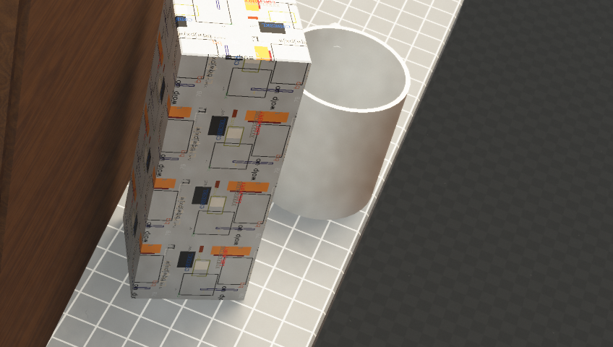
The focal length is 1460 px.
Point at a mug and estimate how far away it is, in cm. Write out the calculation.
Position in the image: (340, 136)
Edges: (327, 219), (361, 31)
Size in the image = √((361 − 327)² + (219 − 31)²) = 191 px
Physical size ≈ 12.7 cm
Depth = focal length × physical size / size in the image = 1460 × 12.7 / 191 = 97.1 cm
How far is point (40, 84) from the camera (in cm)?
61.7
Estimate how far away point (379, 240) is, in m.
2.080
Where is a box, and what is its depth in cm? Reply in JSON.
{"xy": [212, 144], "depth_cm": 80.7}
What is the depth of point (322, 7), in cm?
114.7
